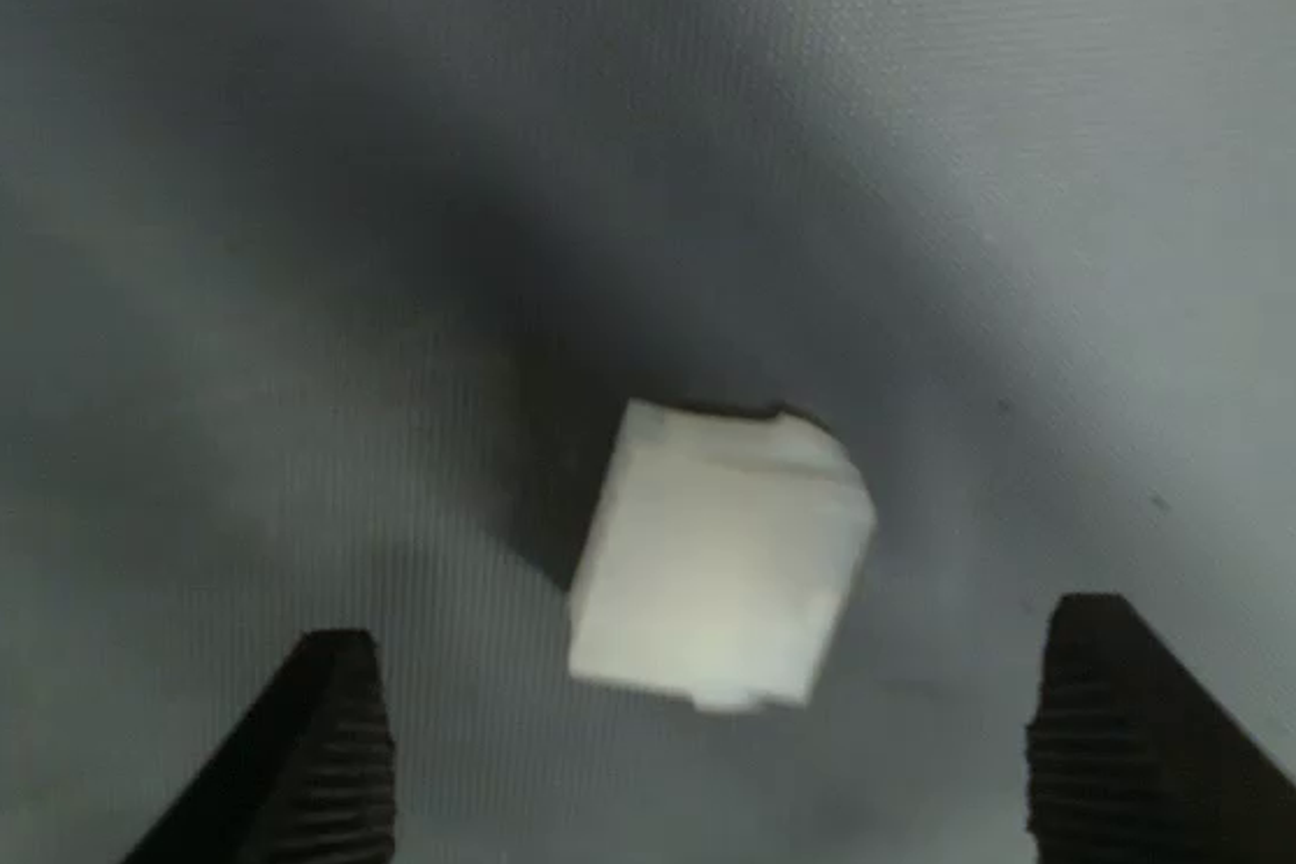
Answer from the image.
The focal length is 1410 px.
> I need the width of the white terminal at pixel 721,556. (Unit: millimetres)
24 millimetres
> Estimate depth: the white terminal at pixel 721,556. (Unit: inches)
4.9 inches
